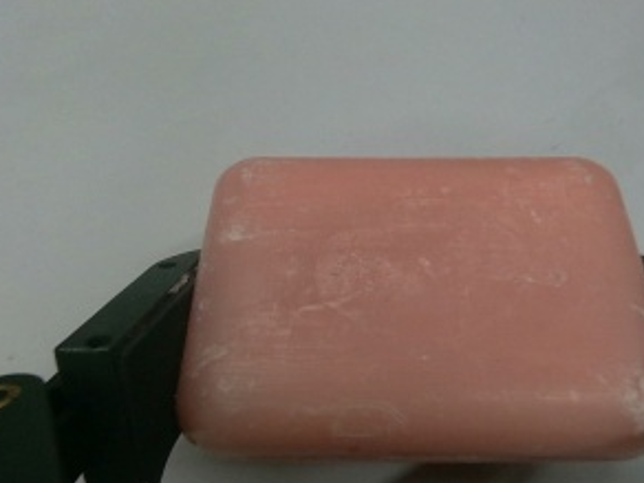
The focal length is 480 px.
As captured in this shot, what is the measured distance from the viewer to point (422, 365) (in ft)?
0.208

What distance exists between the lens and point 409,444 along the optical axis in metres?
0.062

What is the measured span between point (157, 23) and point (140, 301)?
131 mm

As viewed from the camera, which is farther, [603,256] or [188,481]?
[188,481]

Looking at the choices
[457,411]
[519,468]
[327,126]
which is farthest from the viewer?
[327,126]

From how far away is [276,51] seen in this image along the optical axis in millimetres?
161

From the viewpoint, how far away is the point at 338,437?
0.205 ft

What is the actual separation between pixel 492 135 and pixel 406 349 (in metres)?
0.096

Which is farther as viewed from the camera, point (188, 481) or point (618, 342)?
point (188, 481)

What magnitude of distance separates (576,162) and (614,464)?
6.6cm

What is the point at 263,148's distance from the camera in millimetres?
142

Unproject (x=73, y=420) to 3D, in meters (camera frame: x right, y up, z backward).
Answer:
(-0.032, -0.023, -0.065)

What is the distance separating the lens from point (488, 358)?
0.063 meters

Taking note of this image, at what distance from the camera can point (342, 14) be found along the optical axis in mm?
168

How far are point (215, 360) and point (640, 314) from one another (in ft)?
0.200

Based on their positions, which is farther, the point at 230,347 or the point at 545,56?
the point at 545,56

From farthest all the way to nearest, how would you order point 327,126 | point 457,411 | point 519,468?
point 327,126
point 519,468
point 457,411

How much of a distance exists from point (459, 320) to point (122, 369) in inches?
1.78

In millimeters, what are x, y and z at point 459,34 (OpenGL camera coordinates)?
(47, 71, -161)

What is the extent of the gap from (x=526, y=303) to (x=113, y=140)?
126mm

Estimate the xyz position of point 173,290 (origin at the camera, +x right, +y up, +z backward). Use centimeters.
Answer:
(-2.3, -0.8, -7.8)

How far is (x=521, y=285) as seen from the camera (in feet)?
0.222

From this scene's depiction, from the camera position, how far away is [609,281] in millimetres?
67
